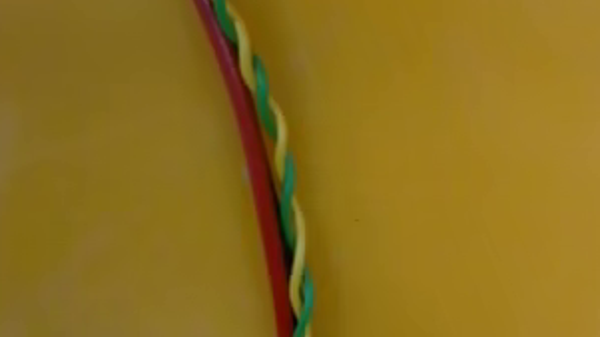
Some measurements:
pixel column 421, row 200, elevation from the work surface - 0.000 metres
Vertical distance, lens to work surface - 0.082 metres
